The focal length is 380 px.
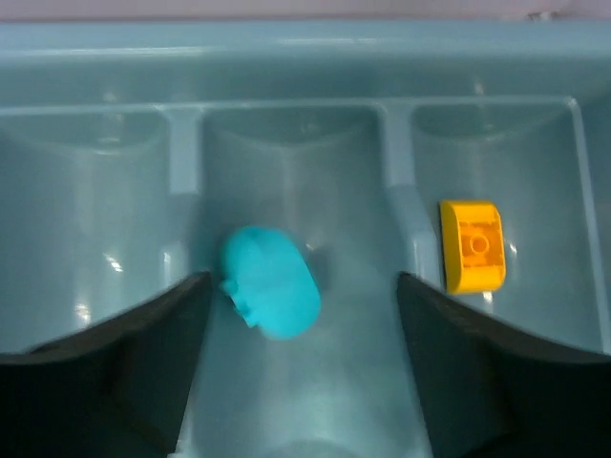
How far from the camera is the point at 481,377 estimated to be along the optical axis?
0.08 metres

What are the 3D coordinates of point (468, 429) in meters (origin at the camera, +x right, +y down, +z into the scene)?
(0.037, 0.045, 0.083)

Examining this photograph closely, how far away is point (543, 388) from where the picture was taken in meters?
0.06

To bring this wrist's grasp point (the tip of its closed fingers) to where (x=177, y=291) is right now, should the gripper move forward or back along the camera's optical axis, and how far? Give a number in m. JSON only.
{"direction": "back", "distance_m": 0.028}

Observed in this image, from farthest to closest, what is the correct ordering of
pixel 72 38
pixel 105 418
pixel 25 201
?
pixel 25 201
pixel 72 38
pixel 105 418

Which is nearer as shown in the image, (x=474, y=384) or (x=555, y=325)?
(x=474, y=384)

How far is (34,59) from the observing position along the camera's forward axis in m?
0.18

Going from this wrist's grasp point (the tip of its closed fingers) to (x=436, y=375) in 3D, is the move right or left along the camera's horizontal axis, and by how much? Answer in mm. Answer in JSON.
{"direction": "right", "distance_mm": 37}

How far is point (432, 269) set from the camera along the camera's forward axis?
188mm

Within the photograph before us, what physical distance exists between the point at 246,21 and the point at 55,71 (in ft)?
0.32

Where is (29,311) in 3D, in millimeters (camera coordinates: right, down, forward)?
(-163, 50, 222)

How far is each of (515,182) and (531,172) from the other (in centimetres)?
1.2

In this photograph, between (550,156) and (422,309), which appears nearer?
(422,309)

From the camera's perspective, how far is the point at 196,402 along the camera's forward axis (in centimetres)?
17.8

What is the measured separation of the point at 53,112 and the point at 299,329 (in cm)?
18.4

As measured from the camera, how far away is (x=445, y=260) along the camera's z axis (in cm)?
25.3

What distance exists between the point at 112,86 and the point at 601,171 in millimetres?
279

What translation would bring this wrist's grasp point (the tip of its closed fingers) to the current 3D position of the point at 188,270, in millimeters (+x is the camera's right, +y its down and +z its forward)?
(-55, 0, 34)

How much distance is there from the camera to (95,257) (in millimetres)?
242

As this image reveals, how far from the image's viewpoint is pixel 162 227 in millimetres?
189

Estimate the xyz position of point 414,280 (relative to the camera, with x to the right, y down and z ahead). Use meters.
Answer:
(0.039, 0.018, 0.130)

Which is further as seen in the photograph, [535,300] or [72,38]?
[535,300]

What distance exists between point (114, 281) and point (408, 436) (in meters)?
0.20

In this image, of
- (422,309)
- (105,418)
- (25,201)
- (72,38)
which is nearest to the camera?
(105,418)

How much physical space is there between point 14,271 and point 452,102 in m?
0.28

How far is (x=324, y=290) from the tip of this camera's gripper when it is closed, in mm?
100

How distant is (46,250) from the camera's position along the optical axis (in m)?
0.23
